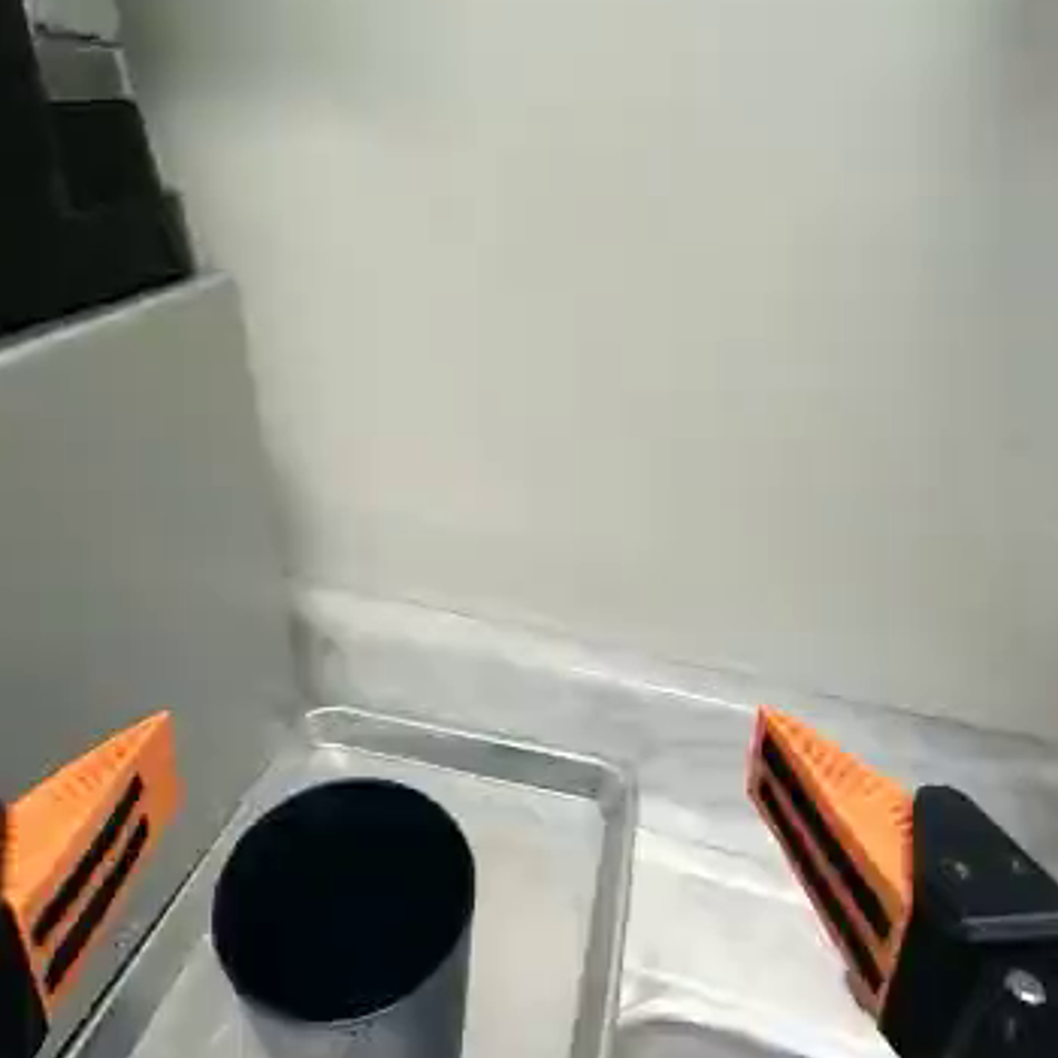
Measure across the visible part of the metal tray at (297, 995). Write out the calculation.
Actual size ≈ 23.9 cm
Endpoints: (123, 974), (609, 1033)
Apparent size = sqrt((609 - 123)^2 + (1033 - 974)^2) = 490 px
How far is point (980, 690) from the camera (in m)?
0.395
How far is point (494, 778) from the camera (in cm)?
48.6
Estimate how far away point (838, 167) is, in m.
0.298
